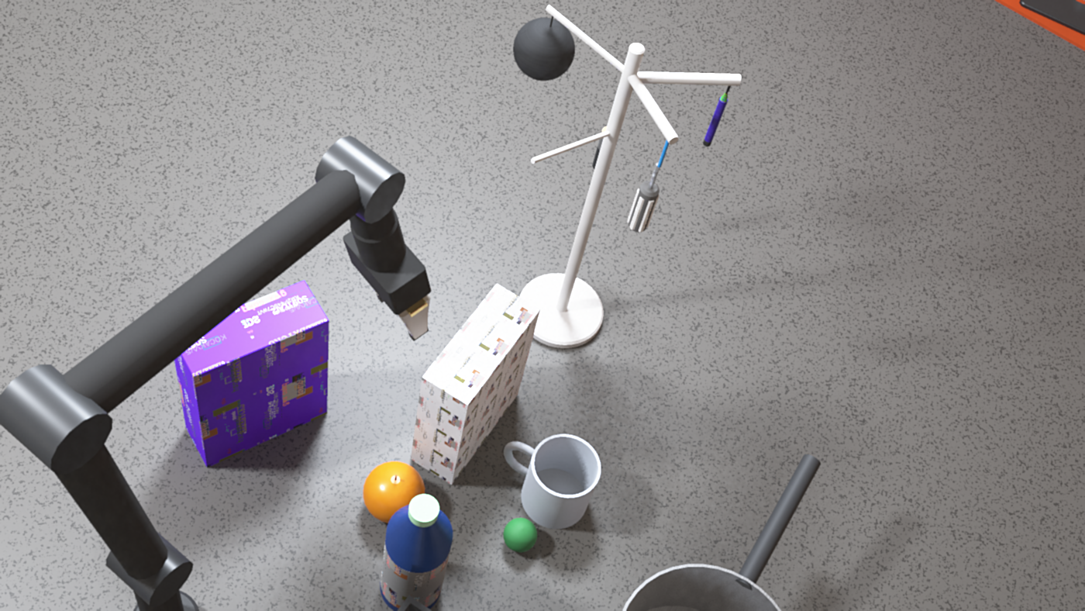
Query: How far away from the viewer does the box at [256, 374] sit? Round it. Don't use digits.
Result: one hundred thirty-eight centimetres
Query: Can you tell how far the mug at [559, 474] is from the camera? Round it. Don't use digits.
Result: one hundred fifty-four centimetres
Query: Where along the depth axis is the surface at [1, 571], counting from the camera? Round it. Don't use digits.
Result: one hundred thirty-eight centimetres
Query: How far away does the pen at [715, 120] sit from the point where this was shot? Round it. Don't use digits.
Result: one hundred thirty-eight centimetres
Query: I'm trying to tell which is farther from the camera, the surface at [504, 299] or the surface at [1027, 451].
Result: the surface at [1027, 451]
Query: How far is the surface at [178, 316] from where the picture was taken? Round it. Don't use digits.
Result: ninety-seven centimetres
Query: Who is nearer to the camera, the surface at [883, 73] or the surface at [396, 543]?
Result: the surface at [396, 543]
